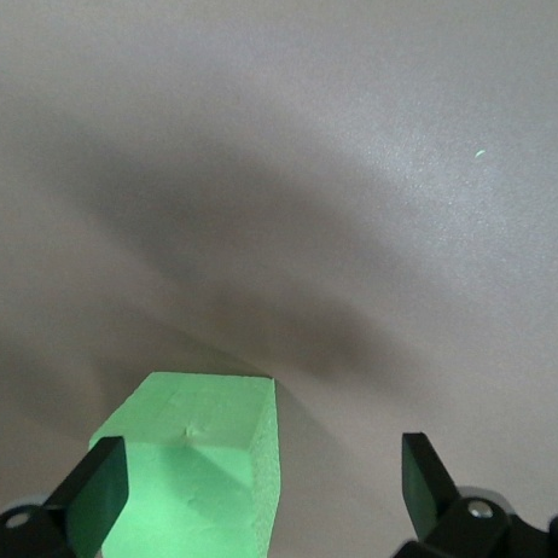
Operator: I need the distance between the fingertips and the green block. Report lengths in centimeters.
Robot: Roughly 2.4 centimetres.
